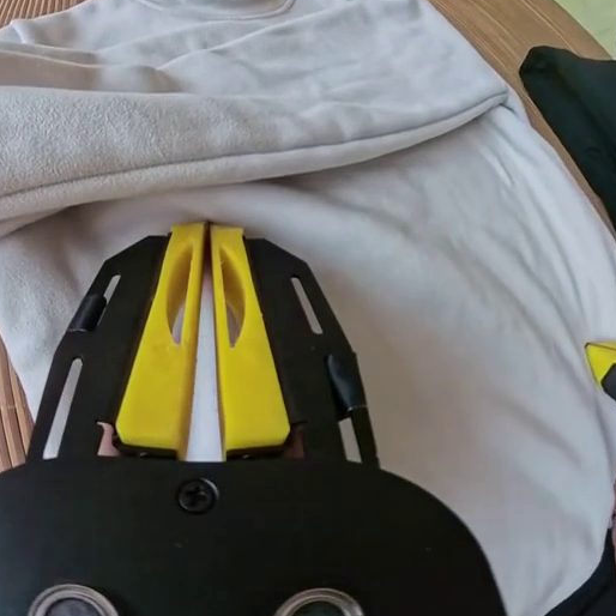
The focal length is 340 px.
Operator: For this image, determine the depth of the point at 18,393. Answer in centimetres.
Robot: 11.0 centimetres
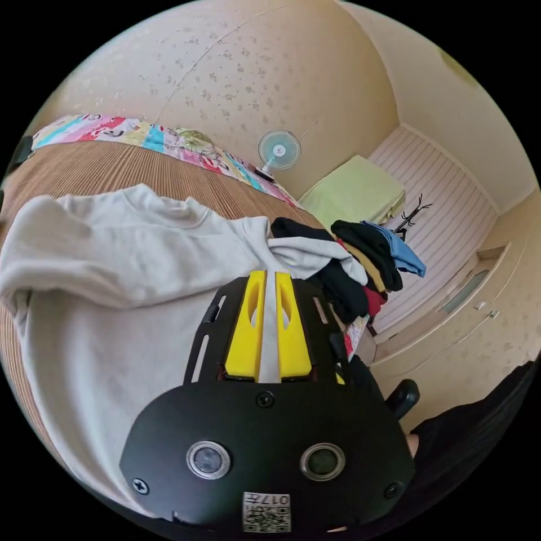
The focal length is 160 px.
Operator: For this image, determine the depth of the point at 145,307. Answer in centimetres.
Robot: 14.0 centimetres
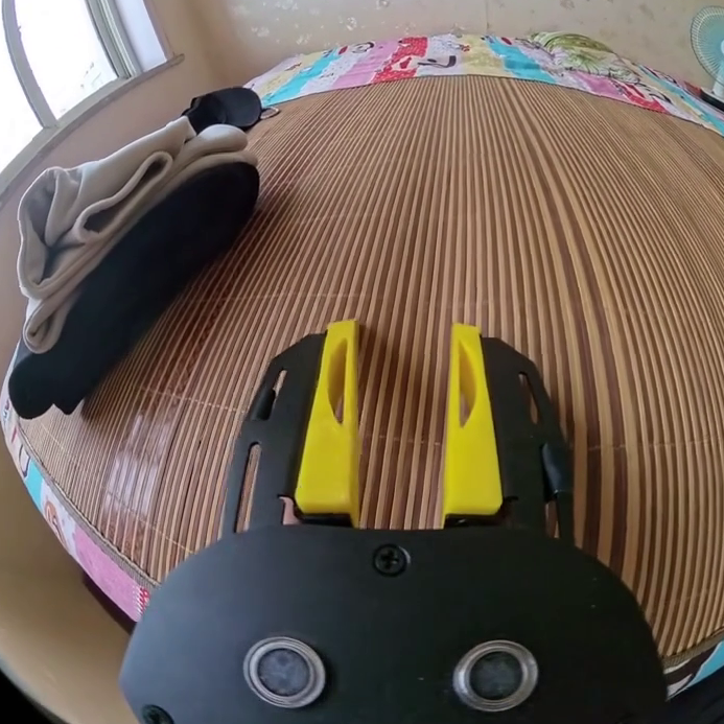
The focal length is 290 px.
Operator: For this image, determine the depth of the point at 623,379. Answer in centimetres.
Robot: 12.3 centimetres
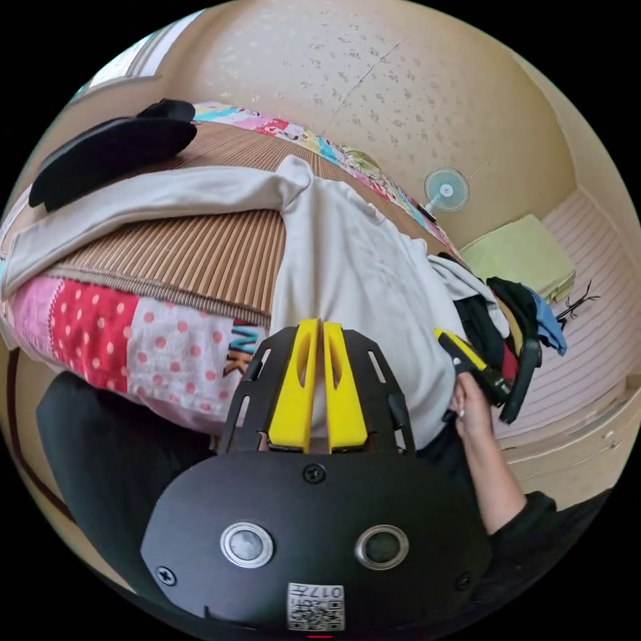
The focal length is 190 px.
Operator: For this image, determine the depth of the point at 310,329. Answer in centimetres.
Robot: 11.6 centimetres
